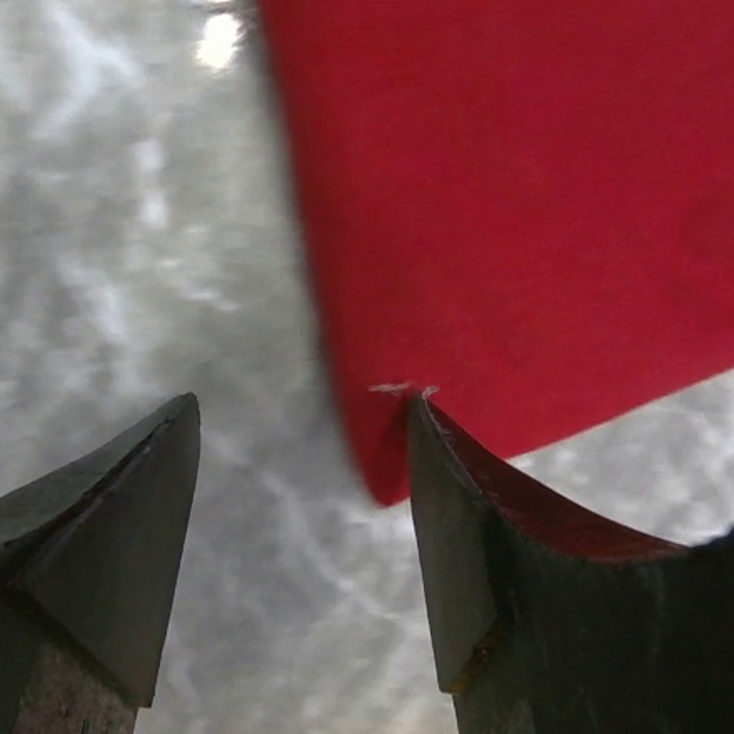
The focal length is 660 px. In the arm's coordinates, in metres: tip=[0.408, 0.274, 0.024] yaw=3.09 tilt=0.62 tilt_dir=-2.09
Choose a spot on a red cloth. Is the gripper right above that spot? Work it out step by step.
Red cloth: pixel (568, 142)
Going straight down, the gripper lands at: (287, 392)
Error right in the picture ≈ 0.064 m
Error up in the picture ≈ 0.057 m
Picture right, in the arm's axes = (cos(yaw), sin(yaw)) = (cos(3.09), sin(3.09)) = (-0.999, 0.052)
Picture up, in the arm's axes = (-sin(yaw), cos(yaw)) = (-0.052, -0.999)
Move = error right × picture right + error up × picture up = 0.064 × (-0.999, 0.052) + 0.057 × (-0.052, -0.999) = (-0.067, -0.054) m
New position = tip + move = (0.408, 0.274) + (-0.067, -0.054) = (0.341, 0.220) m
Length of the move = √((-0.067)² + (-0.054)²) = 0.086 m
Lined up (within 0.02 m)? 0.086 ≥ 0.02, so no
